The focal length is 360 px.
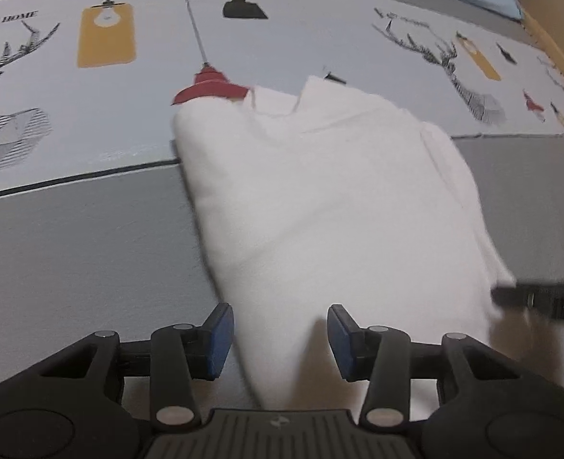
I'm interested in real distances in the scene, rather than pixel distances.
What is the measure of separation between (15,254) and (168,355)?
19.4 centimetres

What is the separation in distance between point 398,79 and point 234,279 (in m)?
0.351

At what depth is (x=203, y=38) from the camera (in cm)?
34.2

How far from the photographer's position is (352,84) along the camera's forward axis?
0.375 meters

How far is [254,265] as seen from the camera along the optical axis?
0.204m

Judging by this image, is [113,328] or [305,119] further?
[305,119]

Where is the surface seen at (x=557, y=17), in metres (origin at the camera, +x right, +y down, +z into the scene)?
(1.155, -0.886, 0.955)

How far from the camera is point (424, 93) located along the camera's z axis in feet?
1.368

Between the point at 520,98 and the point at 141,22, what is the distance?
64.7 cm

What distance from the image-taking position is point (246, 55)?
0.348 m

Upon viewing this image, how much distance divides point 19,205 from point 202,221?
0.145 m

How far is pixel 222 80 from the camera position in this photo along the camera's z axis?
0.321m

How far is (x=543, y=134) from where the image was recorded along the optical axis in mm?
511

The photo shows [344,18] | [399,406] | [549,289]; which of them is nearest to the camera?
[399,406]

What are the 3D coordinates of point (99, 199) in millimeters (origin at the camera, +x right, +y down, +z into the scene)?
(-133, -22, 235)

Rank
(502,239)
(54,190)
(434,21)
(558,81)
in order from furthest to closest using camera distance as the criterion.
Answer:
1. (558,81)
2. (434,21)
3. (502,239)
4. (54,190)

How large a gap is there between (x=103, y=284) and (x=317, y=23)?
408mm

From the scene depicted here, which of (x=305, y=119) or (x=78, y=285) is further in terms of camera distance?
(x=305, y=119)

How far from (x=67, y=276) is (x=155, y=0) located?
0.347m

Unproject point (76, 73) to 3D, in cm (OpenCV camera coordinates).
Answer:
(-19.6, -14.8, 27.6)

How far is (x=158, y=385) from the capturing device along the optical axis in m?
0.071

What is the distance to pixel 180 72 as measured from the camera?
31.1 cm

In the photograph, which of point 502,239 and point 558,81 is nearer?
point 502,239
